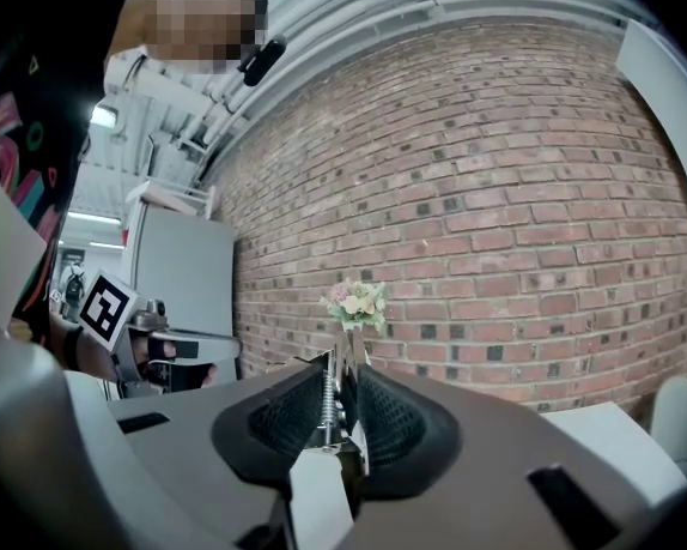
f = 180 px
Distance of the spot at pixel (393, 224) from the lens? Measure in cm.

That's 56.2 centimetres.

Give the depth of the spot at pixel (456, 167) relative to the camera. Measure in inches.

18.2 inches from the camera.

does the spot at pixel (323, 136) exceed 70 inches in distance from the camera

no

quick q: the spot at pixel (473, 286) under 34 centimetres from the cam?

no

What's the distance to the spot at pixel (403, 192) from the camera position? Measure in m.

Looks like 0.547 metres.

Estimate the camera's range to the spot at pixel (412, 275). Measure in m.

0.520 metres.

